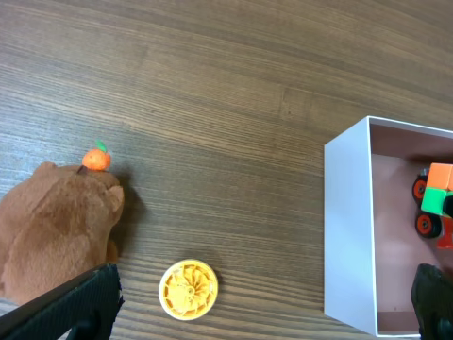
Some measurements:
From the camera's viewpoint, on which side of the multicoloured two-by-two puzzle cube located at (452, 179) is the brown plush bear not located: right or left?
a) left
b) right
b
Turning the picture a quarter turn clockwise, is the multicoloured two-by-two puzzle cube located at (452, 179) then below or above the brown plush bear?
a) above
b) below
b
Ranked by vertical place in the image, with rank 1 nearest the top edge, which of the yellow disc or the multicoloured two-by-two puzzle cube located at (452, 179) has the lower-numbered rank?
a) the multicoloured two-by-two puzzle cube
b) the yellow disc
a
